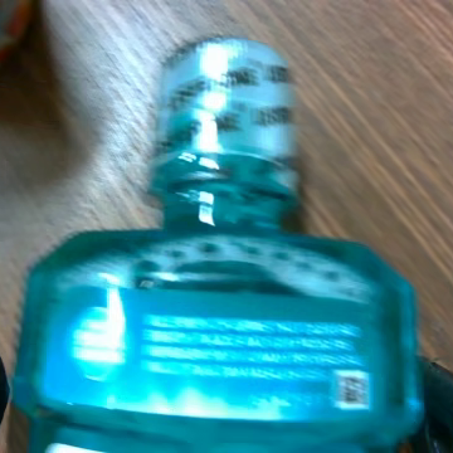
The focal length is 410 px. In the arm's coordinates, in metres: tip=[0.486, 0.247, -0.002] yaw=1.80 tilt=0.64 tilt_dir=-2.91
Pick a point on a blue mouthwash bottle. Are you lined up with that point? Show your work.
Blue mouthwash bottle: at (220, 332)
Where the gripper would land if lowered vertically: (202, 375)
Offset right in the picture ≈ 0.003 m
Offset up in the picture ≈ 0.010 m
Picture right, in the arm's axes = (cos(yaw), sin(yaw)) = (cos(1.80), sin(1.80)) = (-0.227, 0.974)
Picture up, in the arm's axes = (-sin(yaw), cos(yaw)) = (-0.974, -0.227)
Move = offset right * picture right + offset up * picture up = 0.003 * (-0.227, 0.974) + 0.010 * (-0.974, -0.227) = (-0.010, 0.001) m
Goal = tip + move = (0.486, 0.247) + (-0.010, 0.001) = (0.476, 0.248) m
Distance to move = sqrt((-0.010)^2 + 0.001^2) = 0.010 m
Lined up (within 0.02 m)? 0.010 < 0.02, so yes
